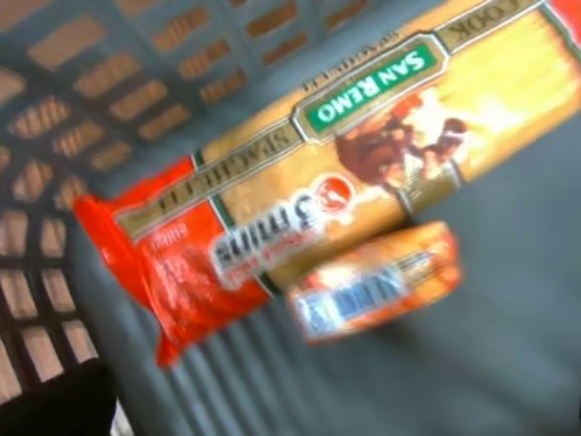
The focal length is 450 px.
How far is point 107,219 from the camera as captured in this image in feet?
0.76

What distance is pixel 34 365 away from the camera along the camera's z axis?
0.665 feet

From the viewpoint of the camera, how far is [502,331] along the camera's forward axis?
0.21 m

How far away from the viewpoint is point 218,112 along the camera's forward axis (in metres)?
0.25

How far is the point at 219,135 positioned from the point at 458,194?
129 mm

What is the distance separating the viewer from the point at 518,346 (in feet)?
0.68

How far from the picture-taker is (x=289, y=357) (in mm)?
233

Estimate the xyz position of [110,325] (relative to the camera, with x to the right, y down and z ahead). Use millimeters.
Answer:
(-95, 57, 246)

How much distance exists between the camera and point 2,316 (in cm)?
20.1

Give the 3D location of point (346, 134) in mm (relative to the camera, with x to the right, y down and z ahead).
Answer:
(27, -40, 212)

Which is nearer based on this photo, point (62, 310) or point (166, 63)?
point (166, 63)

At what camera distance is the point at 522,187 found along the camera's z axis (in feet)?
0.72

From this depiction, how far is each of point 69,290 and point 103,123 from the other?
89 millimetres

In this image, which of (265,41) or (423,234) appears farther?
(265,41)

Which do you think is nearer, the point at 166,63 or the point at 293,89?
the point at 166,63

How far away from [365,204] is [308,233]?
0.099 feet

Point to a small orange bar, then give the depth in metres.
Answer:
(375, 282), 0.182 metres

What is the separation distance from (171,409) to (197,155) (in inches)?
5.28
